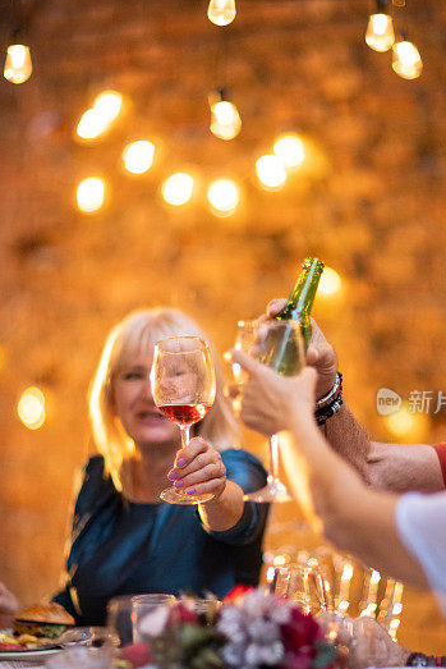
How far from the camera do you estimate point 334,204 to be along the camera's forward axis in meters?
4.21

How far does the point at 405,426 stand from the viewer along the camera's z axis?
4.01 meters

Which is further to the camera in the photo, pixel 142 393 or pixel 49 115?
pixel 49 115

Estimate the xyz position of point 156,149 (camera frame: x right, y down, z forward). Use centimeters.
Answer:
(-25, -70, 452)

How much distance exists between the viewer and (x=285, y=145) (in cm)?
426

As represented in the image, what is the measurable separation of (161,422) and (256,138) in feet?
5.96

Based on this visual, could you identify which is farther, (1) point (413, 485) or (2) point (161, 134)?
(2) point (161, 134)

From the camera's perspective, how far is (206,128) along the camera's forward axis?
176 inches

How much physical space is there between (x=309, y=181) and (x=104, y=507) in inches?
70.3

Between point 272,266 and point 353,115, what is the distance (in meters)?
0.60

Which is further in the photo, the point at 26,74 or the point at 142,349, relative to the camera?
the point at 26,74

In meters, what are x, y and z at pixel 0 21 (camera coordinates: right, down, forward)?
(-0.90, -1.27, 4.86)

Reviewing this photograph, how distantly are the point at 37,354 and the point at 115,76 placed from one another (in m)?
1.13

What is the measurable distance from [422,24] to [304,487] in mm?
3068

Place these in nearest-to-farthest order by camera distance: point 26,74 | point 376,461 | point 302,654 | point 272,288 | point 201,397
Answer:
point 302,654, point 201,397, point 376,461, point 26,74, point 272,288

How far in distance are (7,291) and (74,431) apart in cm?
65

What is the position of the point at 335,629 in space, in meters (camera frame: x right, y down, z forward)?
(0.14, 0.38, 1.48)

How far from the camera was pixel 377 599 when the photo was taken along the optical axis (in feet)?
12.3

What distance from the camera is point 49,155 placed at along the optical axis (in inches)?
185

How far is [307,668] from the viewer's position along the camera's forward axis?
135 centimetres

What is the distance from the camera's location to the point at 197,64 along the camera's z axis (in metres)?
4.48

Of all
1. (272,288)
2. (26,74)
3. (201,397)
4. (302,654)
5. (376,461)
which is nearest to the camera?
(302,654)

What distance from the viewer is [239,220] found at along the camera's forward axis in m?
4.37
